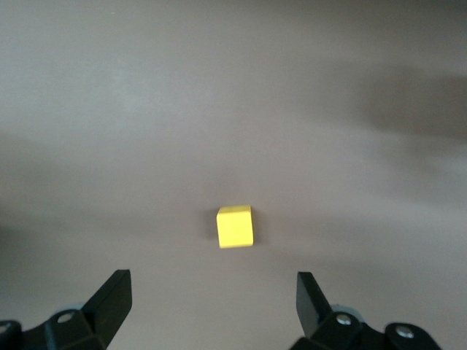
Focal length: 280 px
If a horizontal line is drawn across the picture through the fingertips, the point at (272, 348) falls below it.
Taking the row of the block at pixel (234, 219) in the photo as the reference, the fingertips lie below it.
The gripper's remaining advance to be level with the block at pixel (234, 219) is 9.6 inches.
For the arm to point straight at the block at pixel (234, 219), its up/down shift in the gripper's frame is 1.2 inches down.
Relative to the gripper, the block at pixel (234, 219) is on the right.
